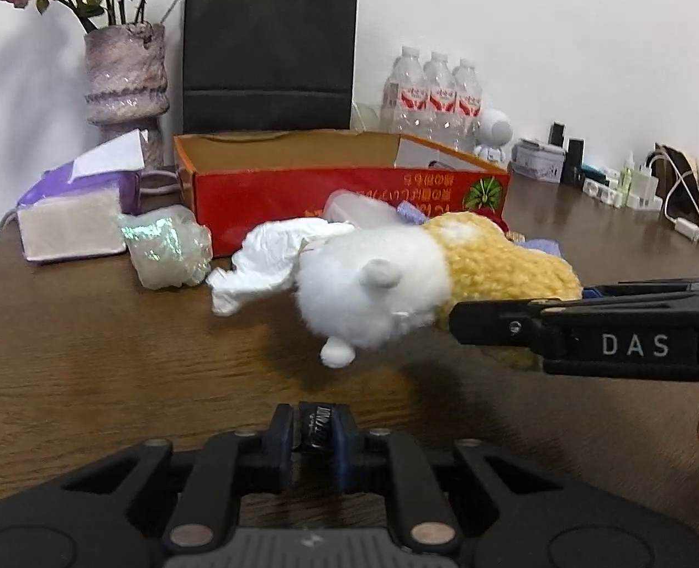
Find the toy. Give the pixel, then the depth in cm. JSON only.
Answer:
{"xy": [371, 279], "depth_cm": 16.4}

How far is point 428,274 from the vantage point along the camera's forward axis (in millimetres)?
178

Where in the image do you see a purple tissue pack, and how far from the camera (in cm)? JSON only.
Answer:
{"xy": [73, 217], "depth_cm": 28.5}

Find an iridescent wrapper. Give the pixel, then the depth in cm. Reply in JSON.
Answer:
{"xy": [166, 251], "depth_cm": 24.8}

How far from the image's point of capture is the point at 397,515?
6.5 centimetres

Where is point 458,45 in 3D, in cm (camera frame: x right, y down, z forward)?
(22.8, -48.6, 71.8)

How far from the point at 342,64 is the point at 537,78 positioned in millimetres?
527

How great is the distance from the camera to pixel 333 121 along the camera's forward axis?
607 millimetres

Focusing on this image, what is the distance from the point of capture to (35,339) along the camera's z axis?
20.7 centimetres

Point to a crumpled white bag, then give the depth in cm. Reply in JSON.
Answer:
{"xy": [272, 257], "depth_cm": 20.9}

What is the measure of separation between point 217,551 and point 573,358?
117mm

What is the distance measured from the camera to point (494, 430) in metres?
0.190

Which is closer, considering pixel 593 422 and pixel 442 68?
pixel 593 422

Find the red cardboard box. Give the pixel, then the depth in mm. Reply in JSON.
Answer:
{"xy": [293, 190], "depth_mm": 323}

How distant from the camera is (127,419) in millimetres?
169

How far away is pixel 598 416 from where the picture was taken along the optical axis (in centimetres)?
20.0

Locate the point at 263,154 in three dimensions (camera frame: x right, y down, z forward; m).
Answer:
(-0.111, -0.172, 0.519)

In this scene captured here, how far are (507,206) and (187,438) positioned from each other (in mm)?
536

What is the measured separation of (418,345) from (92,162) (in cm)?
32.1

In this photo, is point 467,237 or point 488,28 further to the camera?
point 488,28

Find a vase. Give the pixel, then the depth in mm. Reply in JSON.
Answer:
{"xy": [126, 74], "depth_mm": 460}

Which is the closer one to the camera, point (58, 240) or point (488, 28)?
point (58, 240)

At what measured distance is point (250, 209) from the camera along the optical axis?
31.5 centimetres
